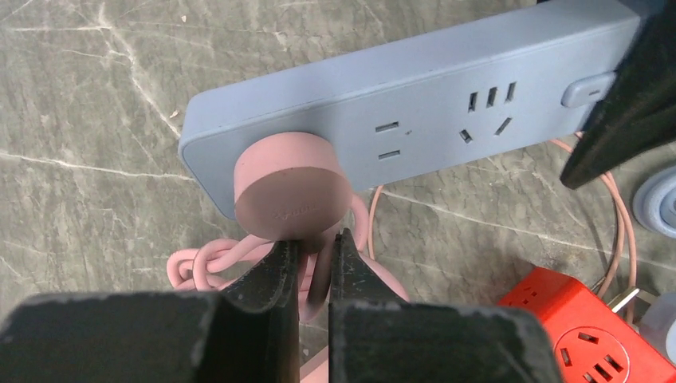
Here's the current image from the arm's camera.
Prompt: Robot, is the round pink plug under 10 centimeters from your finger tips?
Response: yes

Prompt: Distance, please: fingertips to the blue-grey socket strip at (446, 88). Measure in cm.
Response: 8

